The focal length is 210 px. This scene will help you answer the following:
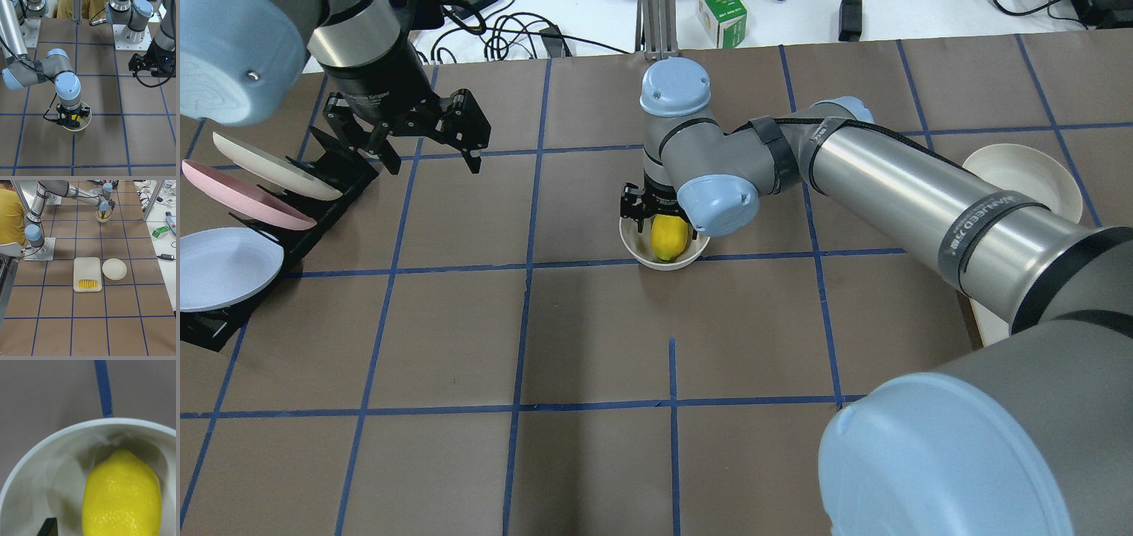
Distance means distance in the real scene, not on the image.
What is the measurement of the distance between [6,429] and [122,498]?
0.124 metres

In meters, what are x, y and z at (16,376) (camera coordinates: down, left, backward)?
(-0.061, 0.061, -0.184)

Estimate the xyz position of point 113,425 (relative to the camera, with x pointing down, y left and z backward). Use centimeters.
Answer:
(-1.8, -2.1, -17.0)

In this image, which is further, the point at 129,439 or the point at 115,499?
the point at 129,439

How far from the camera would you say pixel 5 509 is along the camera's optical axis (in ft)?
0.429

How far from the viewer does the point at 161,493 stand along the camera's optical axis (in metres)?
0.186

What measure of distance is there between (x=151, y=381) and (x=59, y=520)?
0.143 meters

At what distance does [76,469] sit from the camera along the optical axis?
0.188 meters

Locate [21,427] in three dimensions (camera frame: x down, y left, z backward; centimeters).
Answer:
(-1.9, 5.9, -19.3)

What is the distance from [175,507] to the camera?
183 millimetres

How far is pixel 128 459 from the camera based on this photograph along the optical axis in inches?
5.90

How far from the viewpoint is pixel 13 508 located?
13.9 cm

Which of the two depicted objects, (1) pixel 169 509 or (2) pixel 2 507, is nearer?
(2) pixel 2 507

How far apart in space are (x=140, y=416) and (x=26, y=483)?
105 millimetres

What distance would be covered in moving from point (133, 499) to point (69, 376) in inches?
4.45

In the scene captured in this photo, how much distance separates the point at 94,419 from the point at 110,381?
0.035 meters

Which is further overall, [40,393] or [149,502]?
[40,393]

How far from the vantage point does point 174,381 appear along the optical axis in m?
0.167

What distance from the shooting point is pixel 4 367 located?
0.603 ft

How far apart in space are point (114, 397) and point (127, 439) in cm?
3.7

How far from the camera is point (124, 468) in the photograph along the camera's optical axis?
0.143m
